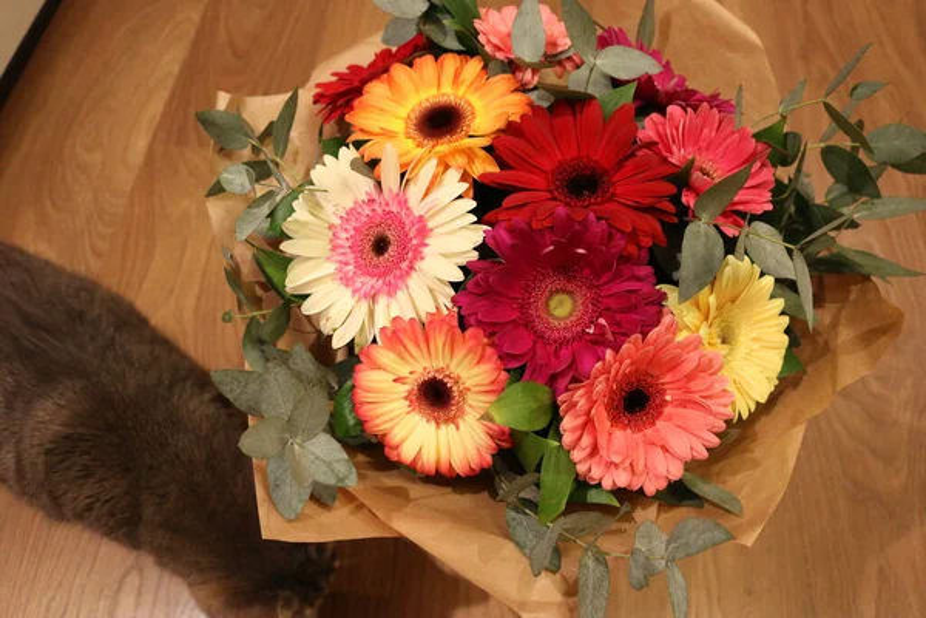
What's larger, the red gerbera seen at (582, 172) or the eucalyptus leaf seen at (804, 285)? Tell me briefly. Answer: my pick is the red gerbera
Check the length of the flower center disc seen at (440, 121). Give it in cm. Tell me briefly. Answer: I'd say 3.8 centimetres.
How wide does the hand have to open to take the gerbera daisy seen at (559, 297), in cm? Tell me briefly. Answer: 10.2 centimetres, roughly.
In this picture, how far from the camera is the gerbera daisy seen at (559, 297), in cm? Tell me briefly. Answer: Its depth is about 48.8 centimetres.
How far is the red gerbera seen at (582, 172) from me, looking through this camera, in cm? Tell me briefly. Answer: 49.6 centimetres.
